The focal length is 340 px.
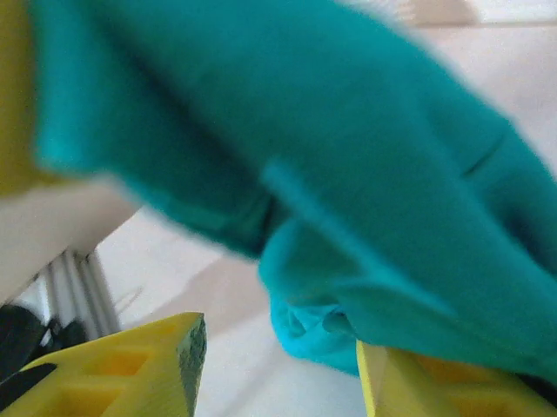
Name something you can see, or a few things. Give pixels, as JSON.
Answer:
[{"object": "shirt", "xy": [348, 156]}]

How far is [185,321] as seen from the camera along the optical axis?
3.33 inches

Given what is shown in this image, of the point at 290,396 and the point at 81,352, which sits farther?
the point at 290,396

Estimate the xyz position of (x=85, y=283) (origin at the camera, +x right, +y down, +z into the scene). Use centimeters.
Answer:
(-30.8, 12.1, 54.7)

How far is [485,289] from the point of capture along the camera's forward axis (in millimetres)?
54

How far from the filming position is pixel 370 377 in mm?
82

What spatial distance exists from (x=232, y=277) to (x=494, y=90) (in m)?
0.405

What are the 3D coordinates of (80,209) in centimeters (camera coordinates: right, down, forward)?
(-36.5, 0.2, 63.2)

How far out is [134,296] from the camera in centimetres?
46.8

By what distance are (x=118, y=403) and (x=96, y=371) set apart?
0.018 metres

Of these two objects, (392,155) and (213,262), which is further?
(213,262)

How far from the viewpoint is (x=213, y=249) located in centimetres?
46.2

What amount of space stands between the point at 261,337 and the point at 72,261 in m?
0.441

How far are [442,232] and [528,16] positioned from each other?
2.041 ft

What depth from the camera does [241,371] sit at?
325 millimetres

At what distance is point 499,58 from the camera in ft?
1.540

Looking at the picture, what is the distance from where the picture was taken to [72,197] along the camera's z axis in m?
0.615

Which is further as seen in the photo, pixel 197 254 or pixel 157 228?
pixel 157 228
